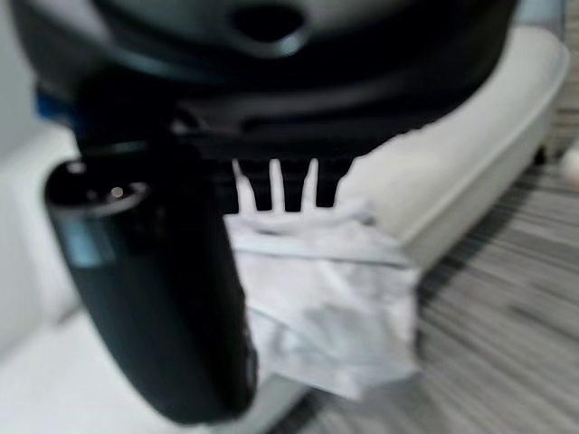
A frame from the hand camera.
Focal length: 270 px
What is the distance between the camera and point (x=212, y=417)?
Estimated at 6.1 cm.
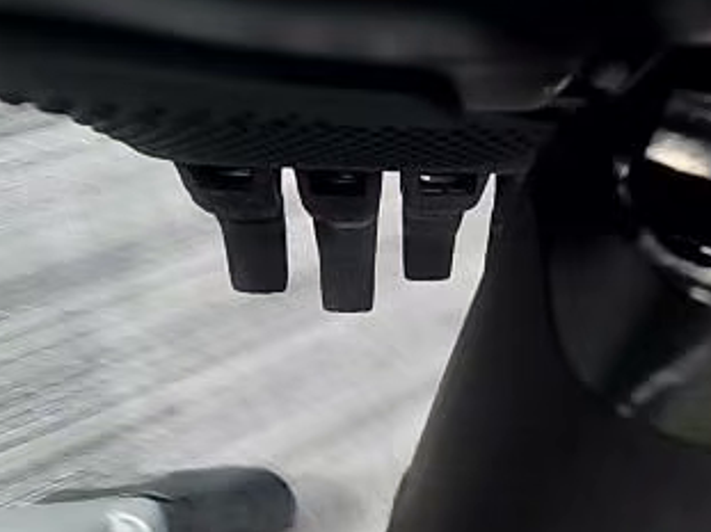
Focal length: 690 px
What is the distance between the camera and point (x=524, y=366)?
Estimated at 6.6 cm.
